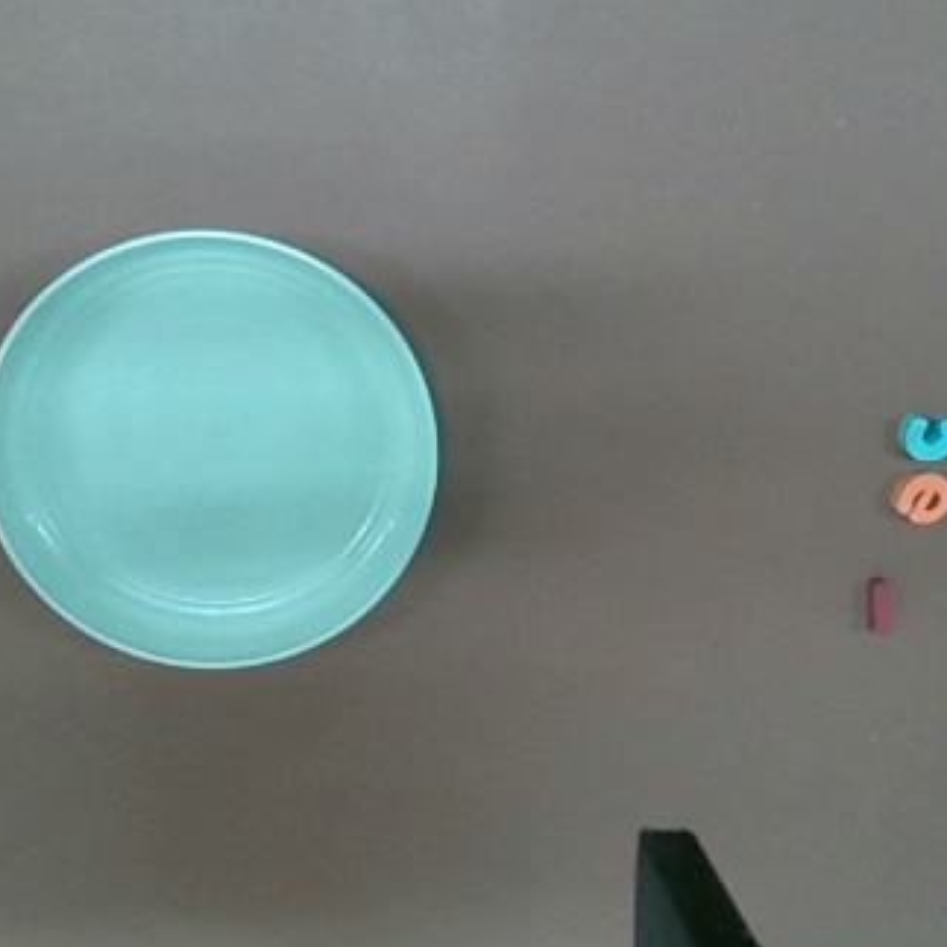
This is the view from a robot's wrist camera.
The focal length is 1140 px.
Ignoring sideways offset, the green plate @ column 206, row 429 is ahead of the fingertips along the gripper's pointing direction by 0.35 meters.
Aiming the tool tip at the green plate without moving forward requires 0.07 meters to the left and 0.03 meters up.
